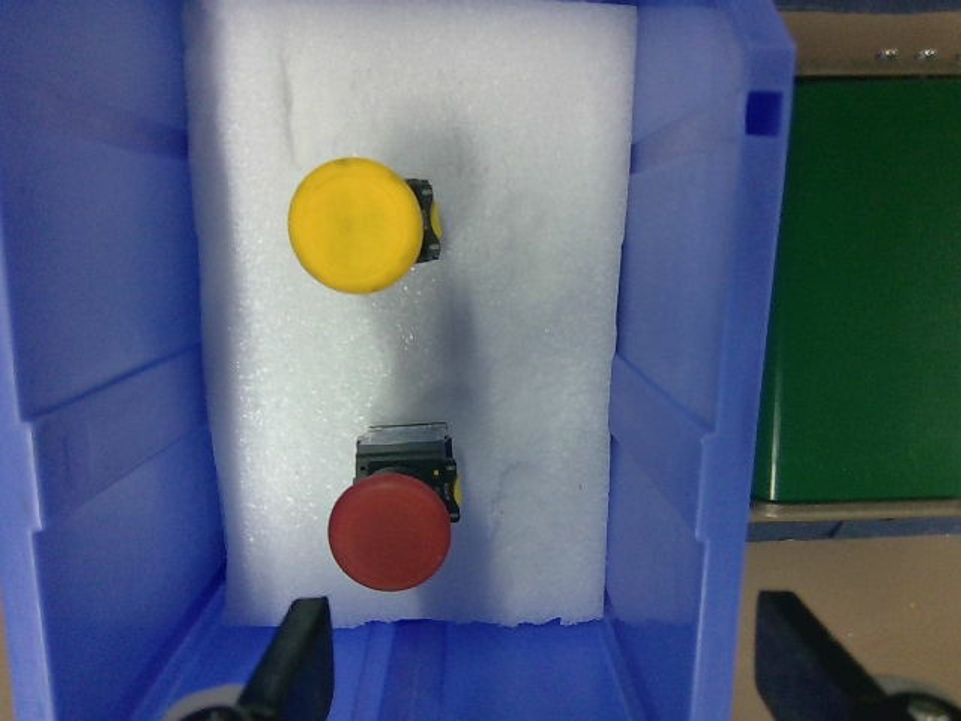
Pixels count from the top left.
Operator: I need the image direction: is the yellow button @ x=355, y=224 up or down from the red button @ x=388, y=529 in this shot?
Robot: up
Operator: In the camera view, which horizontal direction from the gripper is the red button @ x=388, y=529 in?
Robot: left
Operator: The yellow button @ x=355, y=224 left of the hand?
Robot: yes
